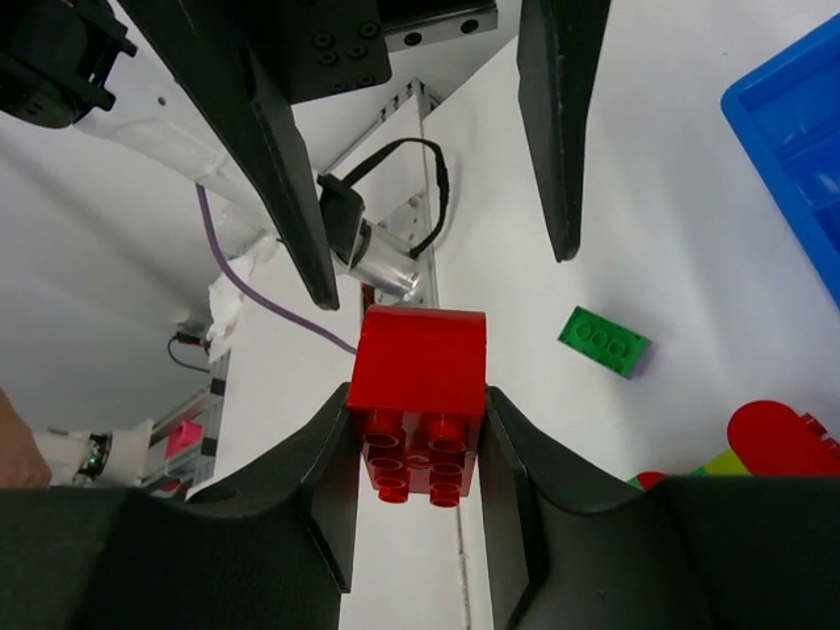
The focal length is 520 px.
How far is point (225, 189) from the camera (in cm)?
45.5
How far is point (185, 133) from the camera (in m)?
0.401
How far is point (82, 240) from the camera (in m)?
1.105
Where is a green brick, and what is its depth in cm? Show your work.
Position in the image: (593, 335)
Endpoints: (593, 360), (613, 323)
Apparent size = sqrt((613 - 593)**2 + (360 - 323)**2) = 42 px
Real size ~ 3.1 cm
Distance = focal length * real size / apparent size = 520 * 3.1 / 42 = 38.4 cm
